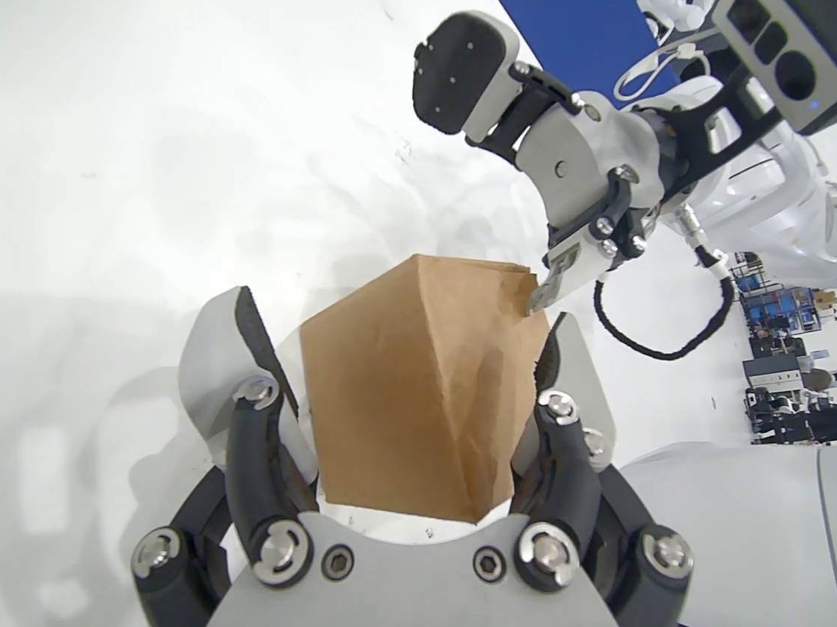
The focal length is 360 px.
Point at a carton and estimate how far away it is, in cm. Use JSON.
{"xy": [410, 420], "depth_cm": 11.1}
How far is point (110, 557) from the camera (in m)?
0.103
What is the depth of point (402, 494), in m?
0.115
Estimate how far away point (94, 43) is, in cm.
13.6
